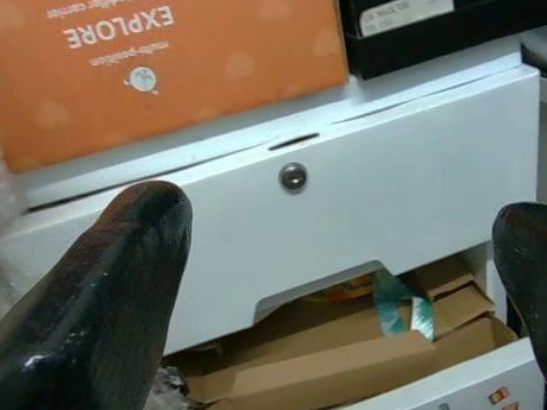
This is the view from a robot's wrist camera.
<question>From where the camera stands, is the spot at pixel (137,194) or the spot at pixel (515,86) closer?</question>
<answer>The spot at pixel (137,194) is nearer.</answer>
<question>closer one? the spot at pixel (408,41) / the spot at pixel (458,171)</question>
<answer>The spot at pixel (408,41) is closest.</answer>
<question>Give the 3D distance separating the spot at pixel (458,171) and the spot at pixel (169,153). Use centimetres.</question>
<answer>It's about 23 centimeters.</answer>
<question>What's the depth to the spot at pixel (169,153)? Use centimetres.</question>
<answer>The camera is 36 centimeters from the spot at pixel (169,153).</answer>
<question>Tell me if the spot at pixel (316,75) is nearer to the camera than 70 centimeters. Answer yes or no.</question>
<answer>yes</answer>
<question>how far apart the spot at pixel (515,86) and the spot at pixel (345,188)
Use centimetres.</question>
<answer>It comes to 16 centimeters.</answer>
